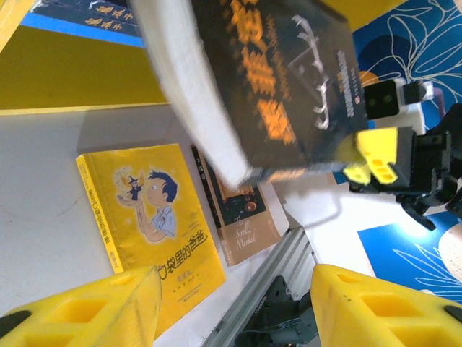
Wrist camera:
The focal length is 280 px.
1. To stretch a string straight from the camera to one object, which needs the longer string, the yellow book seen at (140, 189) or the brown book seen at (250, 222)?
the brown book
2. To back away from the yellow book seen at (140, 189), should the gripper move toward the right or left side of the image?
right
